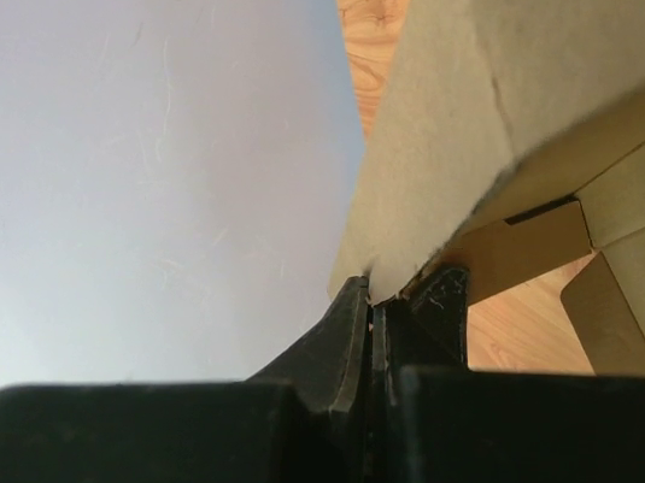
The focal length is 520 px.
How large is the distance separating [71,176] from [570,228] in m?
0.479

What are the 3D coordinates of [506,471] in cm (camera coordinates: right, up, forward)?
(1.1, -1.4, 3.0)

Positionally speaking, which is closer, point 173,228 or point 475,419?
point 475,419

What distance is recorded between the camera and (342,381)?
7.6 centimetres

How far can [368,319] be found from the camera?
0.108 metres

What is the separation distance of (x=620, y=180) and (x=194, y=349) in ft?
1.745

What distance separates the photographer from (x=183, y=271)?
1.968 feet

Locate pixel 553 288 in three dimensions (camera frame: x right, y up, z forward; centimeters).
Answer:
(13.6, -2.8, 29.2)

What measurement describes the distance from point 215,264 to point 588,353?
433 millimetres

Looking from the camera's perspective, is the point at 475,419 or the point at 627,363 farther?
the point at 627,363

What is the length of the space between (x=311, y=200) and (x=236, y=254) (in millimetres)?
106

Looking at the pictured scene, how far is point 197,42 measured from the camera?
0.519 metres

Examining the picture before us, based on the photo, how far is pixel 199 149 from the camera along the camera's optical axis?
0.556 metres

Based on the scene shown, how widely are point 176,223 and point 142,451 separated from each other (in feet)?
1.856

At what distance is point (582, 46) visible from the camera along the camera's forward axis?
0.170ft

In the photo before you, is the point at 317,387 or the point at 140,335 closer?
the point at 317,387

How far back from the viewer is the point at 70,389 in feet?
0.118

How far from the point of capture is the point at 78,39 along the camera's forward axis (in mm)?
495

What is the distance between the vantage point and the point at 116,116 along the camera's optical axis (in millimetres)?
527

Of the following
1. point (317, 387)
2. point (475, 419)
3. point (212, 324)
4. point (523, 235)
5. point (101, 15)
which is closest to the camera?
point (475, 419)

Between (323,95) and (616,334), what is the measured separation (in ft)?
1.334

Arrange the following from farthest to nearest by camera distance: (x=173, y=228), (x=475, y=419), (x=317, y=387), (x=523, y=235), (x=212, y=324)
(x=212, y=324)
(x=173, y=228)
(x=523, y=235)
(x=317, y=387)
(x=475, y=419)

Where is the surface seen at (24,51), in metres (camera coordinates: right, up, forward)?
(-0.270, 0.174, 0.490)
